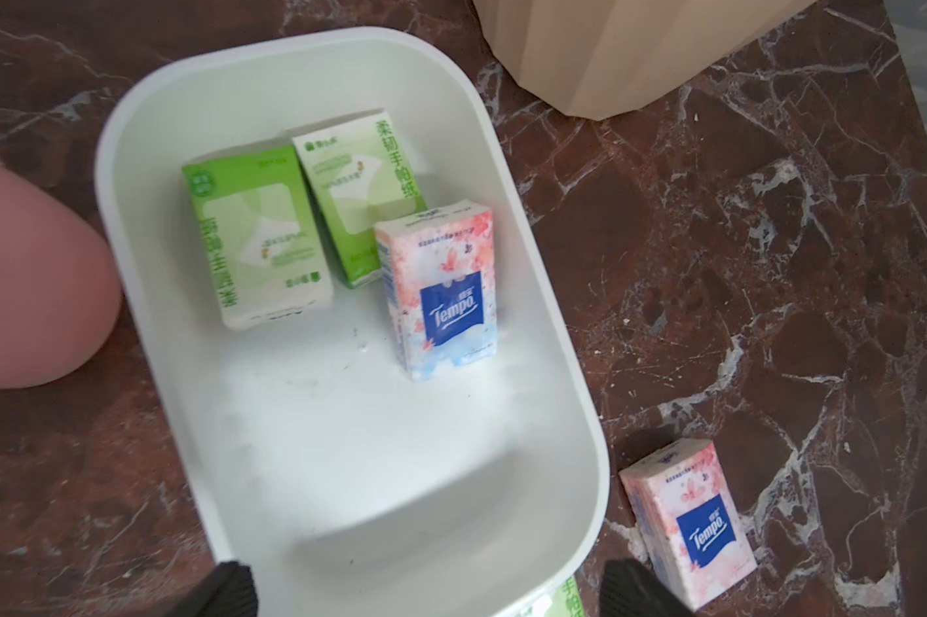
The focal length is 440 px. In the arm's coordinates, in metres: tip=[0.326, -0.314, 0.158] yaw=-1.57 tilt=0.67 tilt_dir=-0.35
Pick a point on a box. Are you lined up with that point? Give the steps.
Box: pixel (346, 461)
Going straight down, the gripper lands at: (355, 478)
Offset right in the picture ≈ -0.005 m
Offset up in the picture ≈ 0.008 m
Picture right, in the arm's axes = (cos(yaw), sin(yaw)) = (cos(-1.57), sin(-1.57)) = (0.001, -1.000)
Picture up, in the arm's axes = (-sin(yaw), cos(yaw)) = (1.000, 0.001)
Move = offset right * picture right + offset up * picture up = -0.005 * (0.001, -1.000) + 0.008 * (1.000, 0.001) = (0.008, 0.005) m
Target = tip + move = (0.326, -0.314) + (0.008, 0.005) = (0.334, -0.309) m
Length of the move = sqrt(0.008^2 + 0.005^2) = 0.009 m
Lined up (within 0.02 m)? 0.009 < 0.02, so yes
